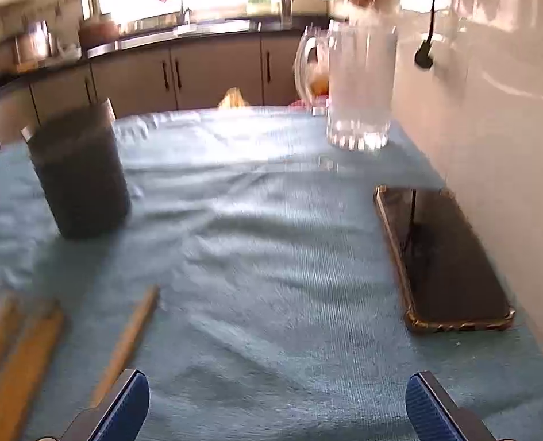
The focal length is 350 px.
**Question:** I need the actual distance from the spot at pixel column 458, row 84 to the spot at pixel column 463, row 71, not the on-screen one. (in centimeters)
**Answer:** 2.8cm.

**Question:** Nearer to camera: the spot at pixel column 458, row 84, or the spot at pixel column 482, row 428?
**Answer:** The spot at pixel column 482, row 428.

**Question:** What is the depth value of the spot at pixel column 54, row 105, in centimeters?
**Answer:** 139.4cm.

